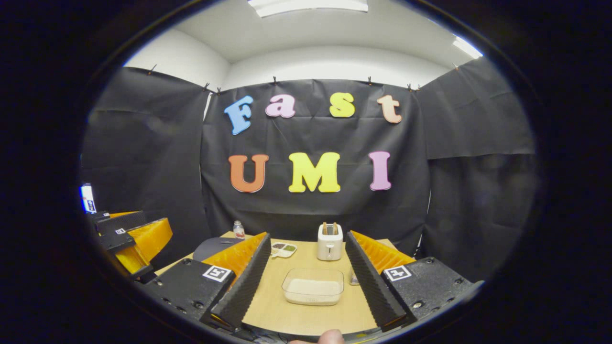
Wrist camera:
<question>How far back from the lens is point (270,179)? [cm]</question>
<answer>about 106.7 cm</answer>
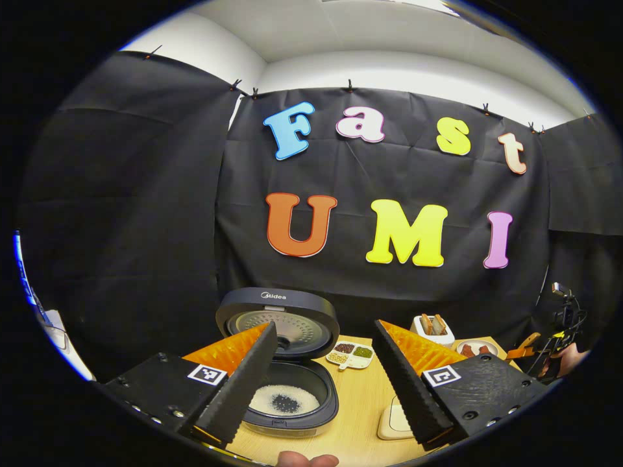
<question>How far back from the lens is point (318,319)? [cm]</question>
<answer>about 29.4 cm</answer>
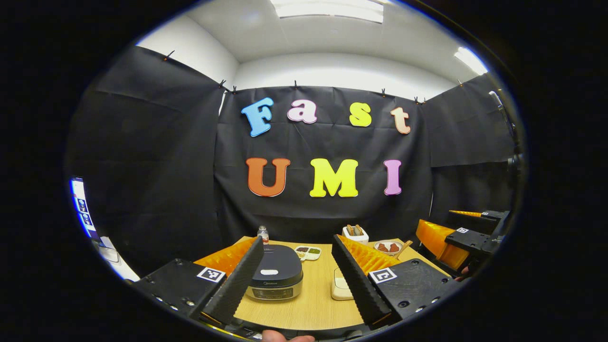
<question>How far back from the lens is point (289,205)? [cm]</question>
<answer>about 99.8 cm</answer>
